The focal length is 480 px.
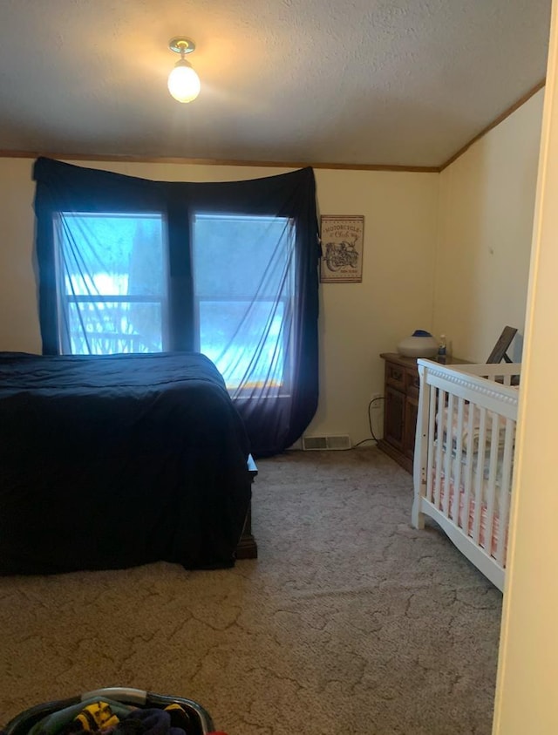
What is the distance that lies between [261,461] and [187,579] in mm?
1539

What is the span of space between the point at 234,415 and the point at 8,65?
7.10 ft

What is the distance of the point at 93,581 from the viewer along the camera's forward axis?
2.05 m

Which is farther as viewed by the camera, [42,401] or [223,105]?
[223,105]

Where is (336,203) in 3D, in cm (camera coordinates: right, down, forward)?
(43, -124, 367)

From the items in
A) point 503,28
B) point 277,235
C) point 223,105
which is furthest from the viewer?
point 277,235

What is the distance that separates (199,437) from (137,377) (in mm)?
540

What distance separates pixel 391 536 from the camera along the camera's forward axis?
2447 millimetres

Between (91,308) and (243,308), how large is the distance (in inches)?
42.8

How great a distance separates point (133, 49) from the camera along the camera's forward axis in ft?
7.82

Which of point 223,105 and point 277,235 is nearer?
point 223,105

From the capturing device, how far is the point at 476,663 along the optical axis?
1.61 meters

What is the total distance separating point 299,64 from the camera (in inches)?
99.8

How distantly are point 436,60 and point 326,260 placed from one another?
150 centimetres

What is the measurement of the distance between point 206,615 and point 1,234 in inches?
115

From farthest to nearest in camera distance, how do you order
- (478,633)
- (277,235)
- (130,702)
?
(277,235)
(478,633)
(130,702)

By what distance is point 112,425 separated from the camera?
6.72 ft

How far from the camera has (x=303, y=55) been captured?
8.06 feet

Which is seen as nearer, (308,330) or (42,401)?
(42,401)

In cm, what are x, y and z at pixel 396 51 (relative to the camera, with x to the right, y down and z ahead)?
(59, -159, 243)

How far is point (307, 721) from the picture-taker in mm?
1390

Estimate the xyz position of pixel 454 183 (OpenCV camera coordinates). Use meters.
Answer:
(1.30, -1.36, 3.59)

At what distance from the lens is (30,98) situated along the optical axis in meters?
2.78
